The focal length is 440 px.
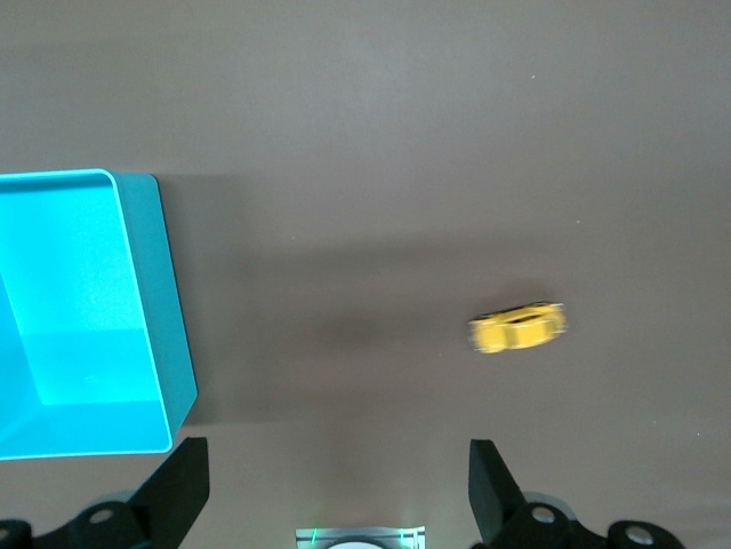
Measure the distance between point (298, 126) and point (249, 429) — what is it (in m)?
0.410

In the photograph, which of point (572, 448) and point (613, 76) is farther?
point (572, 448)

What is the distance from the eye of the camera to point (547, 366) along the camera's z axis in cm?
58.0

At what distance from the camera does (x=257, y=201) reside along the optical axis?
52.3cm

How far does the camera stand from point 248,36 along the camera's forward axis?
47.1 cm

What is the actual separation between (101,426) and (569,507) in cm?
66.3

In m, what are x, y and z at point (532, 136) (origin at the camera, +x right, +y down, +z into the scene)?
(0.184, -0.160, 0.496)

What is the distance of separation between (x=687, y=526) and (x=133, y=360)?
832mm

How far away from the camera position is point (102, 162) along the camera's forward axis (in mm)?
513

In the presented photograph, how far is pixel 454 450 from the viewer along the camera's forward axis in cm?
62.1

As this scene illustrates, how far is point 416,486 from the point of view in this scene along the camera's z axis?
2.105 feet

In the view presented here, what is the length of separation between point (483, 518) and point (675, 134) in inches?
20.84

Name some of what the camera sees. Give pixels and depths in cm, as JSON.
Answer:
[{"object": "blue tray", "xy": [81, 321], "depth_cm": 57.5}, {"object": "yellow beetle car", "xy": [519, 328], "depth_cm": 52.7}]

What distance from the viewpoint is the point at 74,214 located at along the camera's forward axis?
0.532m

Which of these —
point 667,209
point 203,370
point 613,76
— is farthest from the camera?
point 203,370

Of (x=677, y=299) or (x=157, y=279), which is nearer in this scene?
(x=157, y=279)

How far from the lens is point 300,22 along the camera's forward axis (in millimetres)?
466

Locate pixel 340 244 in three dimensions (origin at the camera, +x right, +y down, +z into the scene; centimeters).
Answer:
(-3.4, -4.3, 53.6)
